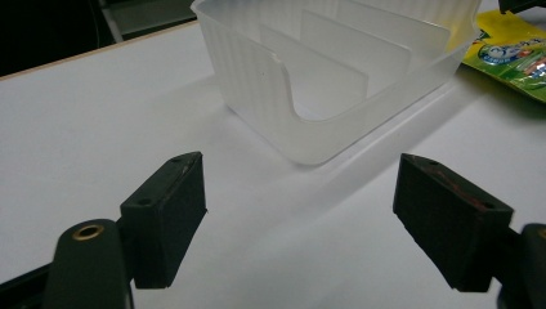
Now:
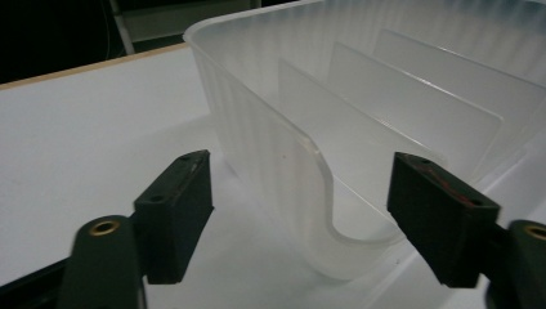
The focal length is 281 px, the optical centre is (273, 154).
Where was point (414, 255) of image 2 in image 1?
[363, 150]
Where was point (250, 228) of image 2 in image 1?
[247, 144]
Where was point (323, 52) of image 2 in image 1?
[294, 18]
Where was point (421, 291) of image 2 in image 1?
[364, 170]
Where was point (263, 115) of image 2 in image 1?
[249, 50]
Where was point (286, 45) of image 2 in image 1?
[265, 13]
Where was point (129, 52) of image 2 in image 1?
[119, 42]
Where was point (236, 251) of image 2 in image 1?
[238, 157]
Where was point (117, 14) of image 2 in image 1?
[105, 7]
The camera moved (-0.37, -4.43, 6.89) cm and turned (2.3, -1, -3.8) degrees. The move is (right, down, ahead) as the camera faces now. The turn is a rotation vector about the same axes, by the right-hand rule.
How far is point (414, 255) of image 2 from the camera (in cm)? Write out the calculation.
Same point in image 1: (363, 150)
Lens distortion: small
Corrected for the turn = (363, 150) rotated by (-2.3, 1, 3.8) degrees = (368, 167)
Disparity in y = 167 - 255 = -88 px
Pixels from centre = 167 - 154 = 13 px
Depth = (focal length · move down - pixels from centre · move ahead) / disparity = (281 · (-4.43) - 13 · 6.89) / (-88) = (-1244.83 - 89.57) / (-88) = -1334.4 / (-88) = 15.2 cm
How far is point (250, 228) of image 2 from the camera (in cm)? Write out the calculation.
Same point in image 1: (247, 144)
Lens distortion: small
Corrected for the turn = (247, 144) rotated by (-2.3, 1, 3.8) degrees = (252, 154)
Disparity in y = 154 - 228 = -74 px
Pixels from centre = 154 - 154 = 0 px
Depth = (focal length · move down - pixels from centre · move ahead) / disparity = (281 · (-4.43) - 0 · 6.89) / (-74) = (-1244.83 - 0) / (-74) = -1244.83 / (-74) = 16.8 cm
